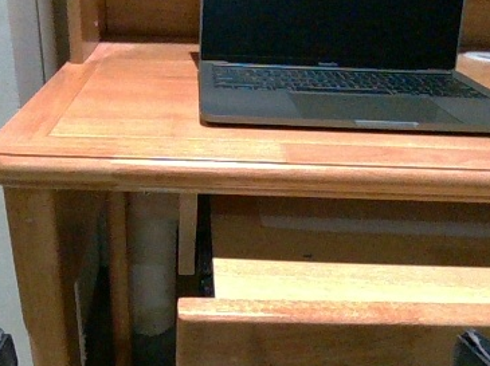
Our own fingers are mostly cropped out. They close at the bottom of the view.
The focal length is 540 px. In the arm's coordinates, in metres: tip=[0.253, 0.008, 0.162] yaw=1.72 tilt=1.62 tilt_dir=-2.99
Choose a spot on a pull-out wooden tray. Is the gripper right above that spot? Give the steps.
Pull-out wooden tray: at (330, 286)
Where the gripper would land: below the picture
Error right in the picture ≈ 0.098 m
Error up in the picture ≈ 0.248 m
Picture right, in the arm's axes = (cos(yaw), sin(yaw)) = (cos(1.72), sin(1.72)) = (-0.149, 0.989)
Picture up, in the arm's axes = (-sin(yaw), cos(yaw)) = (-0.989, -0.149)
Move = error right × picture right + error up × picture up = 0.098 × (-0.149, 0.989) + 0.248 × (-0.989, -0.149) = (-0.260, 0.060) m
New position = tip + move = (0.253, 0.008) + (-0.260, 0.060) = (-0.007, 0.068) m
Distance to move = √((-0.260)² + 0.060²) = 0.267 m
Lined up (within 0.02 m)? 0.267 ≥ 0.02, so no
